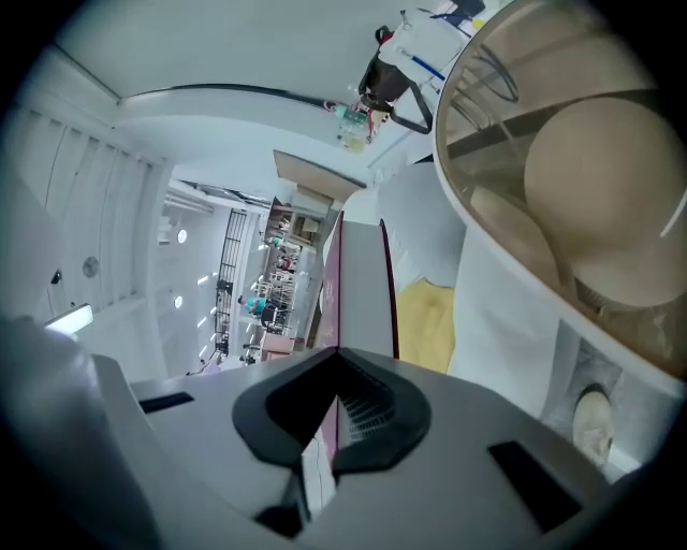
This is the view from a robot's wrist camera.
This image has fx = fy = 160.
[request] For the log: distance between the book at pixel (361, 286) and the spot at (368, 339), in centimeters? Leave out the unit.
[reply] 4.0
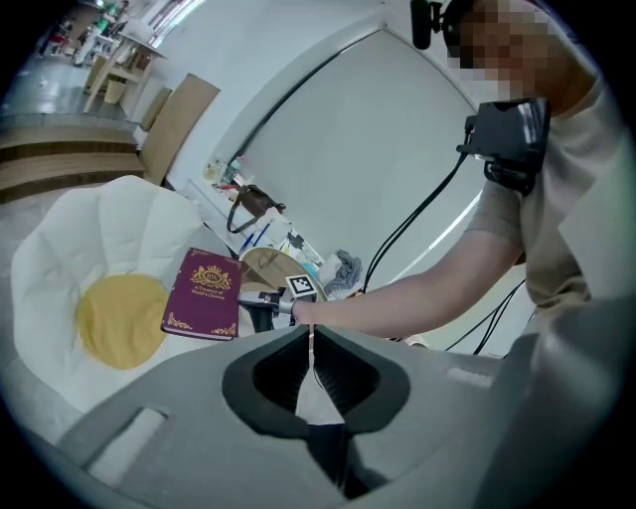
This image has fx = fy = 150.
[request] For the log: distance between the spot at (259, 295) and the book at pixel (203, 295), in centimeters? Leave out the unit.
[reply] 12.8
